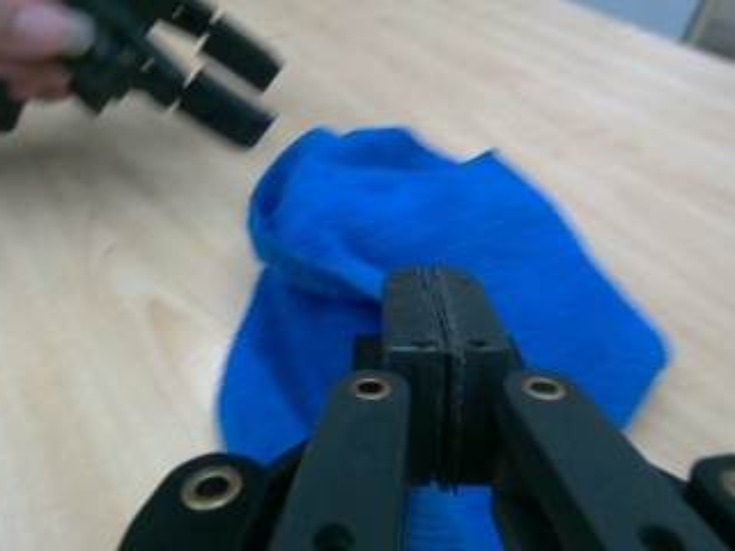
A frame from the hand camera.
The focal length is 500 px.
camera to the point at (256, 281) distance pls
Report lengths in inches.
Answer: Close to 8.8 in.
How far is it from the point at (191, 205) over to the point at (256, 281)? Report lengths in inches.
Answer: About 2.5 in.
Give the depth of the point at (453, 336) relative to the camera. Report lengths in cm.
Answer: Roughly 8.3 cm from the viewpoint.
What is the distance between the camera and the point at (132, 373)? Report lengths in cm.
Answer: Roughly 19.0 cm from the viewpoint.
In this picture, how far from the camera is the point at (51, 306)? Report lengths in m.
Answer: Roughly 0.210 m.
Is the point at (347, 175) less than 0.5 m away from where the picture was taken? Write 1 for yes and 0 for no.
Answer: 1
